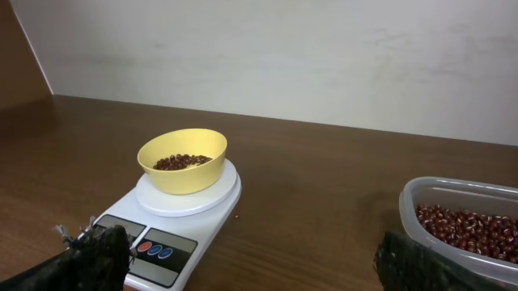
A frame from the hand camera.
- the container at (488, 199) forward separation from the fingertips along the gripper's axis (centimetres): 16.0
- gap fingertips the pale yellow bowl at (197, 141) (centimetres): 32.8
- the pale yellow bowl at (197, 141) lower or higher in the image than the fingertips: higher
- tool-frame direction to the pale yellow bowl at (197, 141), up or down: down
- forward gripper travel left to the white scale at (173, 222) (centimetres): 17.9
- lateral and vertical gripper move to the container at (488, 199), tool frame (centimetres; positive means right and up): (24.7, -9.8)
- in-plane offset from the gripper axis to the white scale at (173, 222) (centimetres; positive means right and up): (-10.3, -14.8)
